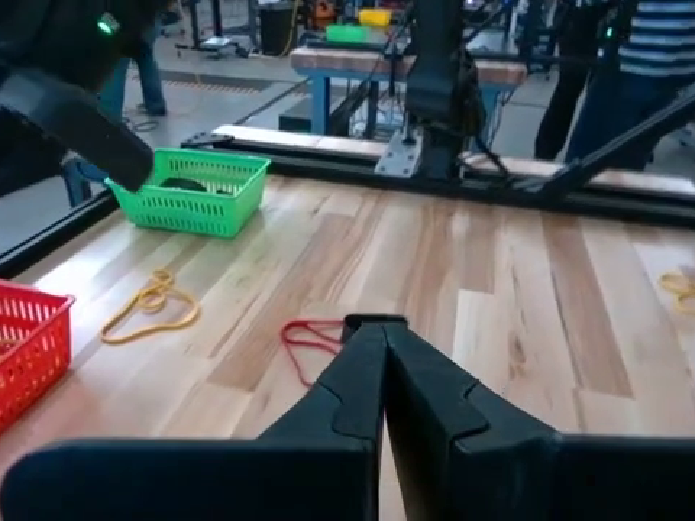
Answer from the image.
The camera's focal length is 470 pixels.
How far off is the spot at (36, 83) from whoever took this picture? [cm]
17.4 centimeters
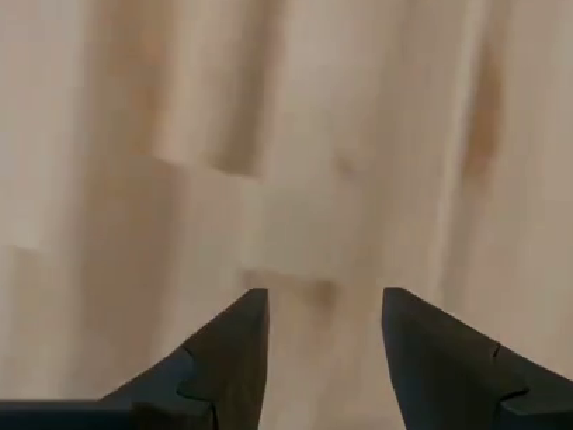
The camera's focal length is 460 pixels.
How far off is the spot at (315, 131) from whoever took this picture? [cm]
20.5 centimeters
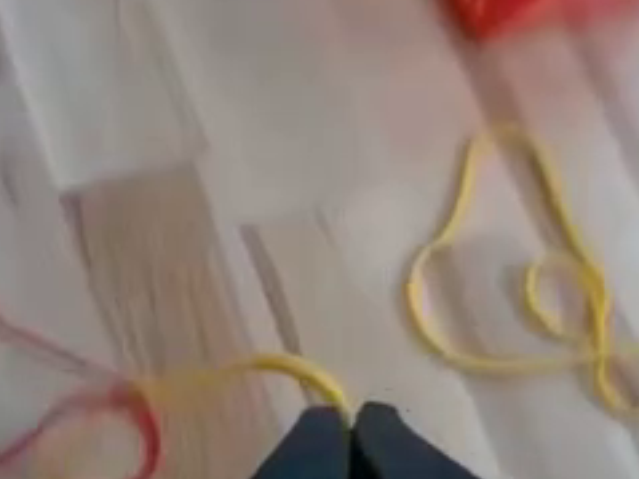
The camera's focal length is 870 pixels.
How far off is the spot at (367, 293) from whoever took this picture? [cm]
24.4 centimeters
